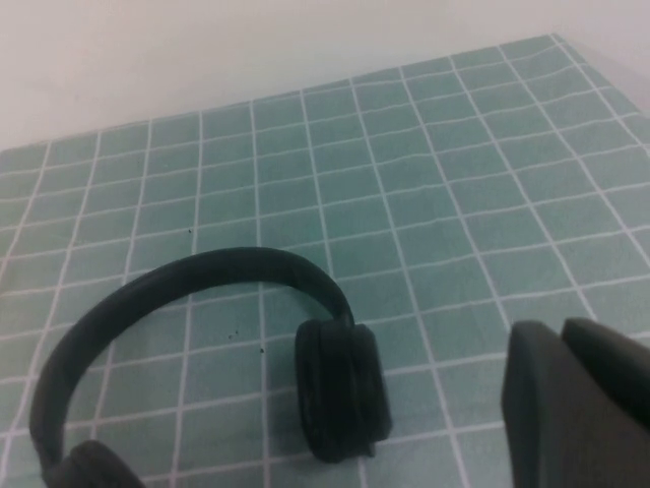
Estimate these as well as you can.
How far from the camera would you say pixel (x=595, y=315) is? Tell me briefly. I'd estimate 30.9 centimeters.
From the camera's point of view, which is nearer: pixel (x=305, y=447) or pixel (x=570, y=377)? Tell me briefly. Pixel (x=570, y=377) is nearer the lens.
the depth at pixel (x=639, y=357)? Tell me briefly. Approximately 9.6 centimeters.
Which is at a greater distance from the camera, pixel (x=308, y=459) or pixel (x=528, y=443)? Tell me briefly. Pixel (x=308, y=459).
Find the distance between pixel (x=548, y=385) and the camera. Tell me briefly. Close to 8.8 centimeters.
